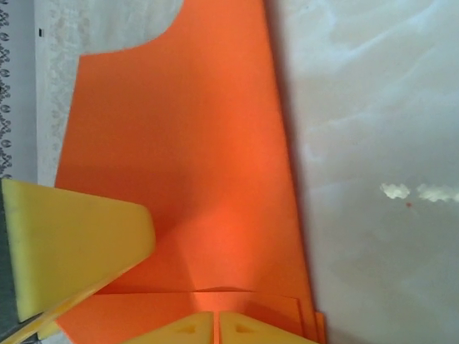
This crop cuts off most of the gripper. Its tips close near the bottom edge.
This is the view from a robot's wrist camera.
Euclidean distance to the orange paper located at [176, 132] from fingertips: 6.7 centimetres
